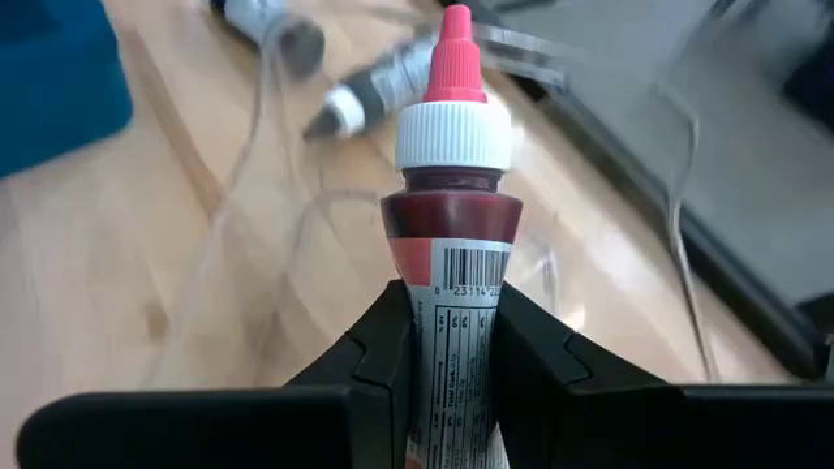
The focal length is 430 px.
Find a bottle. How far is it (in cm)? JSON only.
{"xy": [450, 219], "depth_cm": 8.4}
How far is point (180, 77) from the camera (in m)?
0.272
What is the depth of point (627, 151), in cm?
28.7
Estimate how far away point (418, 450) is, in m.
0.084
